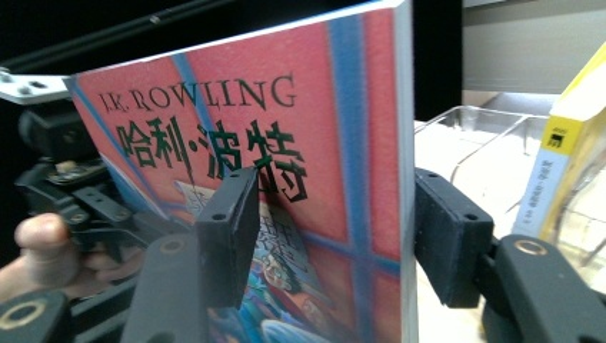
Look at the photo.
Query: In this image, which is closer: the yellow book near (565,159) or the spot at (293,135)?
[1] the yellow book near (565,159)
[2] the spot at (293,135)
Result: 2
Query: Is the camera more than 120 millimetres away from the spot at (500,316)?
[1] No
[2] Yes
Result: 1
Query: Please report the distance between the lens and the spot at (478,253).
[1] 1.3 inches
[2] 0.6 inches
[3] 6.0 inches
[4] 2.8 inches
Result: 4
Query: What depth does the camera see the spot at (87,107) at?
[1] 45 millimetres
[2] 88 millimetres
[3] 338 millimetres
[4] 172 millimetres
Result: 4
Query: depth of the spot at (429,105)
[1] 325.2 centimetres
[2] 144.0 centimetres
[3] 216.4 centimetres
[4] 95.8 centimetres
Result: 2
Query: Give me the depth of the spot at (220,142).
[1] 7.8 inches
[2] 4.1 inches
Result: 2
